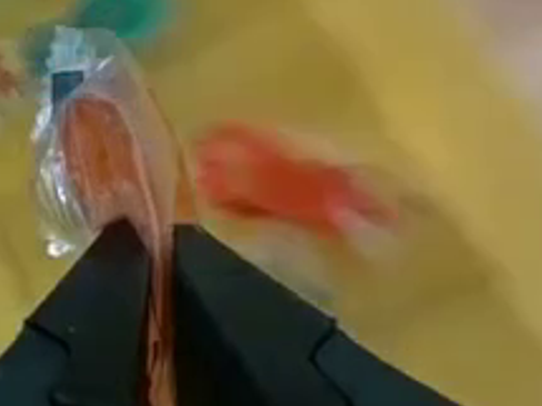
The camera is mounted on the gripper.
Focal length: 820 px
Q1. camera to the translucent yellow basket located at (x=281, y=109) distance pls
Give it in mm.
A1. around 224 millimetres

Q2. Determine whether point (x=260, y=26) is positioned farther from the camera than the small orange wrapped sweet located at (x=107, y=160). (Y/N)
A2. Y

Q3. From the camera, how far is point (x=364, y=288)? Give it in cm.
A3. around 21.8 centimetres

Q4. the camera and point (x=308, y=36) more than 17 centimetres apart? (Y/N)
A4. Y

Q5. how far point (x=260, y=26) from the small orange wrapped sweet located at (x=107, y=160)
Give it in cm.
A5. around 12.0 centimetres

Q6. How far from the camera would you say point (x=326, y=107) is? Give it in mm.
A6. around 223 millimetres

